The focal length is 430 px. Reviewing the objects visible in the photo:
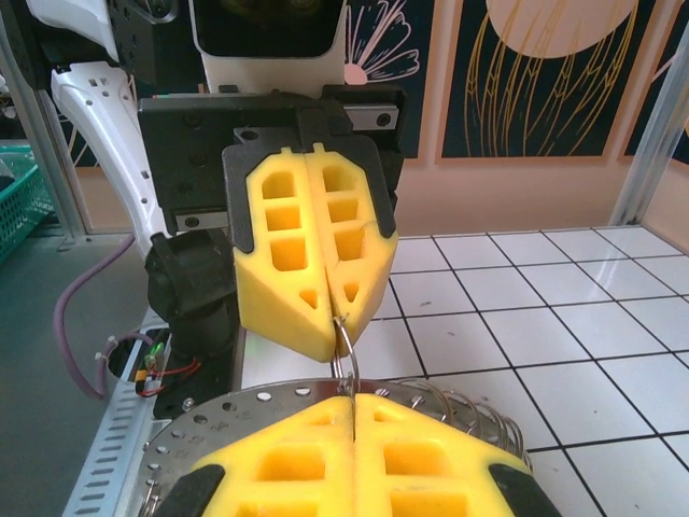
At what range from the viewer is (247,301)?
128mm

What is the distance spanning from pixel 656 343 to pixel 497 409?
9.63 inches

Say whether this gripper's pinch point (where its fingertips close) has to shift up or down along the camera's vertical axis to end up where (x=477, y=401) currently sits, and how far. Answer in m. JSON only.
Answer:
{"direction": "down", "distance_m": 0.107}

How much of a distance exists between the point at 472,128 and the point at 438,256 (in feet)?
0.76

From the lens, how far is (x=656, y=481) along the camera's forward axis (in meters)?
0.36

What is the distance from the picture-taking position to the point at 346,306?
120 mm

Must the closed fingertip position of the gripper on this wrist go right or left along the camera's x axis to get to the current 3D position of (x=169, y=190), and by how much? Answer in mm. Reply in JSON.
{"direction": "left", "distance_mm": 68}

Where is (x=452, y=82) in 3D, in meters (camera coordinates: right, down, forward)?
(0.173, -0.288, 0.675)

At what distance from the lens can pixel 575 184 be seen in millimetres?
796

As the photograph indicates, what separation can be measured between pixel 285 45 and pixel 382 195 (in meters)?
0.06

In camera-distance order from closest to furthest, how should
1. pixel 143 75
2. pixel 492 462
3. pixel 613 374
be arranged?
1. pixel 492 462
2. pixel 143 75
3. pixel 613 374

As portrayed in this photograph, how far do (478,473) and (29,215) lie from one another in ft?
2.75

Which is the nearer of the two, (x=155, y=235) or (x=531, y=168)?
(x=155, y=235)

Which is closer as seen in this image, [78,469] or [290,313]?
[290,313]

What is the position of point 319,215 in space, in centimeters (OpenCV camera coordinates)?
(-0.8, -1.4, 13.0)

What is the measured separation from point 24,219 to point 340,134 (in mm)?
735

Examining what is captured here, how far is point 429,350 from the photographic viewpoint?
0.49 meters

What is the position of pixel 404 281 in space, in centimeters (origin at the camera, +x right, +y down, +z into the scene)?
(8.7, 2.7, 61.4)

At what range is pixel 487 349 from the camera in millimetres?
498

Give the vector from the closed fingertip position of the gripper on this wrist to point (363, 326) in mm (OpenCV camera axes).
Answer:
(4, -15, 36)

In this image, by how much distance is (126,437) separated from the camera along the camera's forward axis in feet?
1.28

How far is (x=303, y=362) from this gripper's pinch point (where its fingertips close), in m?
0.39

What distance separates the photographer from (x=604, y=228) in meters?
0.76

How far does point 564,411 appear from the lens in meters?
0.42

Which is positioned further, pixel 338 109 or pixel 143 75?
pixel 143 75

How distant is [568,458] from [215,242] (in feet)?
1.26

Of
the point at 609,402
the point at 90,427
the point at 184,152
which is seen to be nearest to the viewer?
the point at 184,152
